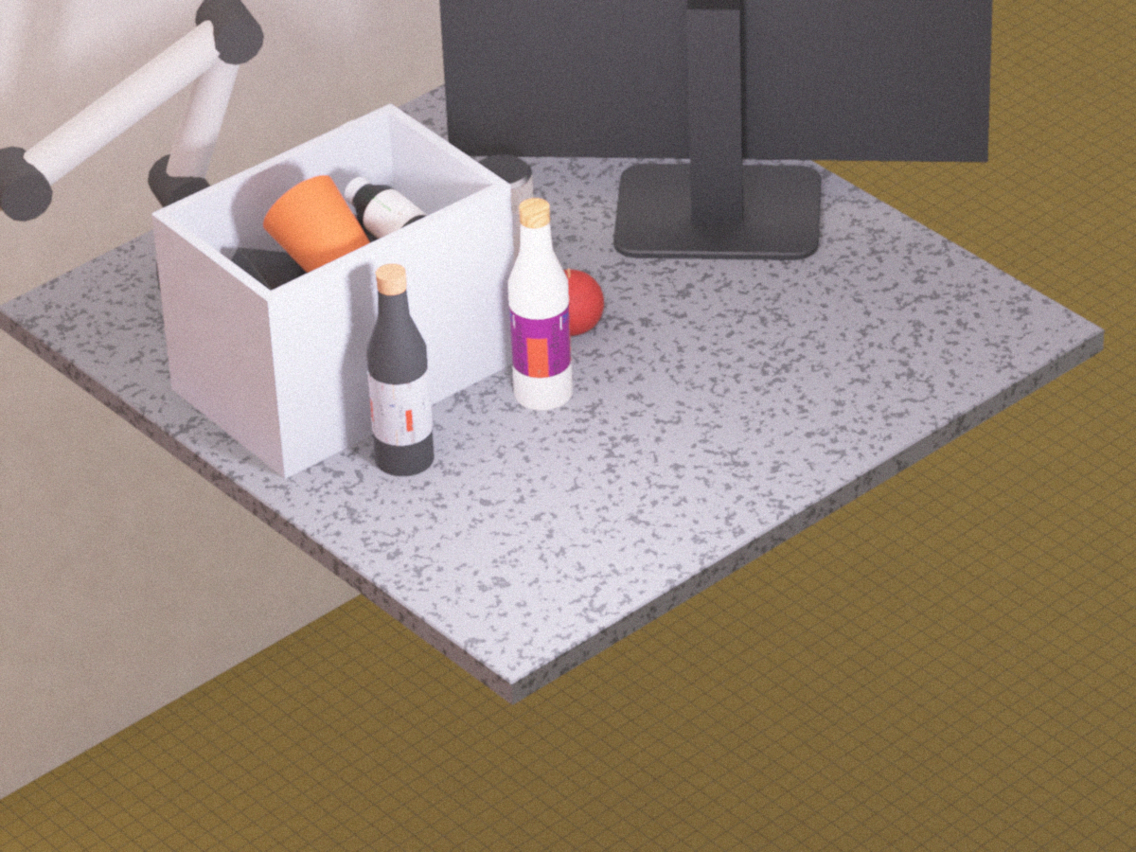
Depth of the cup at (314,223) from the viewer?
4.28 meters.
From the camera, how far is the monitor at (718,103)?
4.53 meters.
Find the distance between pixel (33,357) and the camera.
4.97 meters.
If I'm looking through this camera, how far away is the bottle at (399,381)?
4.23 meters.
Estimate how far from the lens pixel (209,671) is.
5.42 meters.
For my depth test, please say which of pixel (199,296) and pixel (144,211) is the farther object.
Pixel (144,211).
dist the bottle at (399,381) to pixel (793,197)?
0.62 meters.
